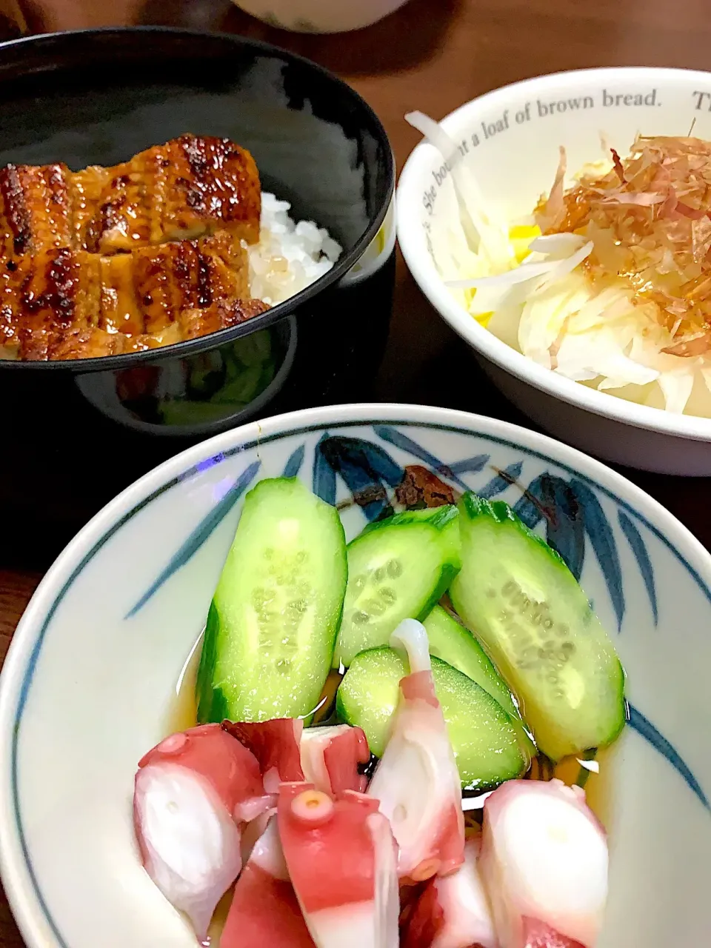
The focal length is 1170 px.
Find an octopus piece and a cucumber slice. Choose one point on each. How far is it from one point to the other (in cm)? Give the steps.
Octopus piece: at (421, 771), depth ≈ 20.3 cm
Cucumber slice: at (538, 632), depth ≈ 22.8 cm
Difference in the image plane ≈ 3.2 cm
Depth difference = 22.8 − 20.3 = 2.5 cm
Straight-line distance = √(difference in the image plane² + depth difference²) = √(3.2² + 2.5²) = 4.1 cm
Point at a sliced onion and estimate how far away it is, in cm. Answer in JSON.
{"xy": [505, 277], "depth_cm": 28.4}
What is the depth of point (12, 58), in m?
0.286
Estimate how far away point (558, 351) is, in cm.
27.1
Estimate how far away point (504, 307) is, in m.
0.285
